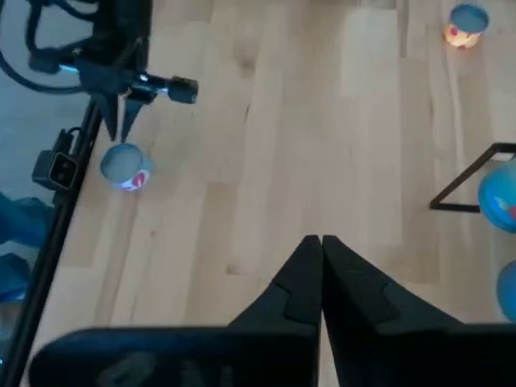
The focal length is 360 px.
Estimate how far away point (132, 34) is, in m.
0.379
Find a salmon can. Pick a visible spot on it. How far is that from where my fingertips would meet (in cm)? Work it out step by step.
Where the fingertips would meet: pixel (325, 254), depth ≈ 10.9 cm
Salmon can: pixel (469, 20), depth ≈ 57.3 cm
Forward = object depth − fingertip depth = 57.3 − 10.9 = 46.4 cm
Right of the fingertips ≈ 28.1 cm
Down from the fingertips ≈ -30.4 cm
Total distance = √(forward² + right² + down²) = √(46.4² + 28.1² + (-30.4)²) = 62.2 cm
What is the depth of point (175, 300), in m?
0.463
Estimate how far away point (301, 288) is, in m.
0.071
